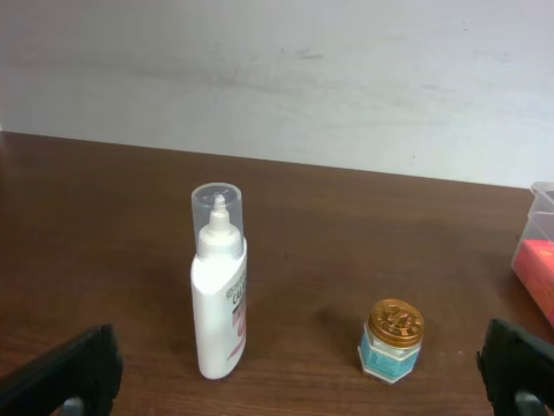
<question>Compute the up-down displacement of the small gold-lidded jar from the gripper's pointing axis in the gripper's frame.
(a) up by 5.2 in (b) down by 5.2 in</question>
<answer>b</answer>
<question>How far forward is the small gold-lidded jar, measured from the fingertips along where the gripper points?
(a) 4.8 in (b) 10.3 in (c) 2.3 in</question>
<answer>a</answer>
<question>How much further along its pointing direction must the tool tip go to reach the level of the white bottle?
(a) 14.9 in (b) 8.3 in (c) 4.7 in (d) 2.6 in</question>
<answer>c</answer>
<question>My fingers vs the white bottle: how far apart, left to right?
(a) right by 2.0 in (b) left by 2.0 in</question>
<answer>b</answer>
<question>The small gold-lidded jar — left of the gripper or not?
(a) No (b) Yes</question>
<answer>a</answer>
